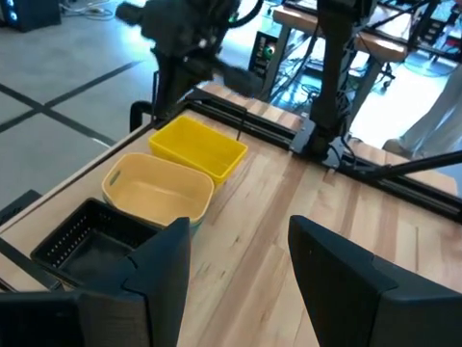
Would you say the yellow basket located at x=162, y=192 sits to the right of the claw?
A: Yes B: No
B
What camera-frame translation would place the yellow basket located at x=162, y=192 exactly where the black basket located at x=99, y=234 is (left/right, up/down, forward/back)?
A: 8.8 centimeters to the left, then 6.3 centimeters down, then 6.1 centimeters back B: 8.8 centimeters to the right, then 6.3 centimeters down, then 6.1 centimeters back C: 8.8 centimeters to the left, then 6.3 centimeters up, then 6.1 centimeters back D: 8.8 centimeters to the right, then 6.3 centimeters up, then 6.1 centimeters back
A
